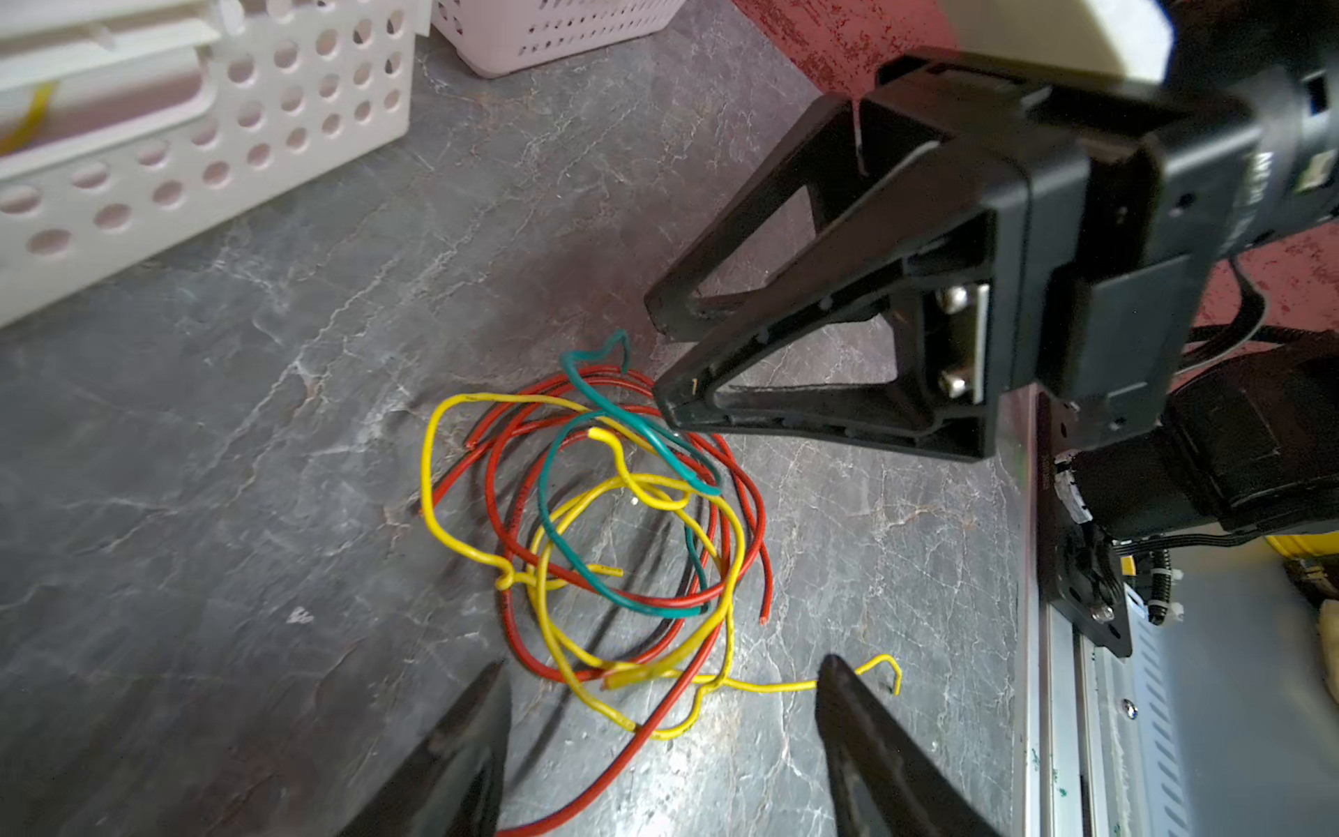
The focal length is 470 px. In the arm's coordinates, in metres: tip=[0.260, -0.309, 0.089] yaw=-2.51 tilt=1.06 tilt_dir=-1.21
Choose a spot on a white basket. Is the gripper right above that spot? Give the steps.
White basket: at (504, 36)
Going straight down, the gripper lands at: (567, 693)
Gap right in the image ≈ -0.070 m
Gap up in the image ≈ 0.270 m
Image right, in the arm's axes = (cos(yaw), sin(yaw)) = (cos(-2.51), sin(-2.51)) = (-0.807, -0.590)
Image up, in the arm's axes = (-sin(yaw), cos(yaw)) = (0.590, -0.807)
Move = gap right · image right + gap up · image up = -0.070 · (-0.807, -0.590) + 0.270 · (0.590, -0.807) = (0.216, -0.177) m
New position = tip + move = (0.260, -0.309) + (0.216, -0.177) = (0.476, -0.486) m
Distance to move = √(0.216² + (-0.177)²) = 0.279 m
Lined up (within 0.02 m)? 0.279 ≥ 0.02, so no
